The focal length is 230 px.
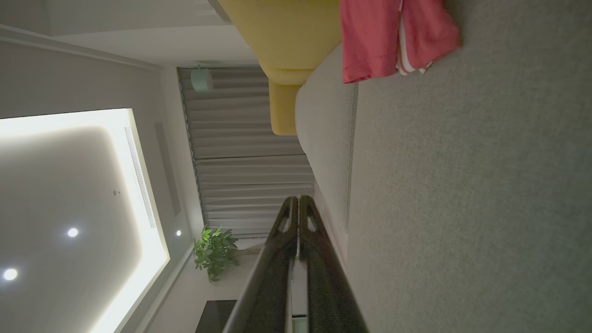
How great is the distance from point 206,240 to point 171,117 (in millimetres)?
1822

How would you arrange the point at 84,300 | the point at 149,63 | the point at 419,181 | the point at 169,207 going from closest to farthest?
the point at 419,181 → the point at 84,300 → the point at 149,63 → the point at 169,207

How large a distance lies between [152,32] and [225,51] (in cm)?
82.7

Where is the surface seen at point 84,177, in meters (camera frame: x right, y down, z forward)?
(-1.802, -0.063, 1.889)

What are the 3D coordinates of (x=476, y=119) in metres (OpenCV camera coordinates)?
(0.110, -0.040, 0.136)

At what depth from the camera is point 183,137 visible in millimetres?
3333

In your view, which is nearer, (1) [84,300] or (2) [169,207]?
(1) [84,300]

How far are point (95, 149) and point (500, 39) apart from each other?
2.699 meters

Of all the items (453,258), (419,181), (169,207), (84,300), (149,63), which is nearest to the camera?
(453,258)

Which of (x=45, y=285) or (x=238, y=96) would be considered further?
(x=238, y=96)

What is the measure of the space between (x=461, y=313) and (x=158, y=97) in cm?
373.6

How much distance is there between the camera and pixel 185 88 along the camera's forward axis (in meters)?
3.259

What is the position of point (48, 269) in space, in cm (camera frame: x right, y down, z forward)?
(-175.5, 60.0, 152.8)

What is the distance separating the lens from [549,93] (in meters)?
0.098

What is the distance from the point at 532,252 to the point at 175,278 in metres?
3.661

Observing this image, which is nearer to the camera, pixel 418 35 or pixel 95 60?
pixel 418 35

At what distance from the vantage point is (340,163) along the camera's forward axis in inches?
24.47

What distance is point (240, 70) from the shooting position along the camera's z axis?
3.227 meters

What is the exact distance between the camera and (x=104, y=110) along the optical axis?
2110 mm

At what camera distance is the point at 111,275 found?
2122 millimetres

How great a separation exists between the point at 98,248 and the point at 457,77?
2725 millimetres

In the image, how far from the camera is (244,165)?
371.7 centimetres

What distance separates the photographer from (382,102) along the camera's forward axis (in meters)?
0.260
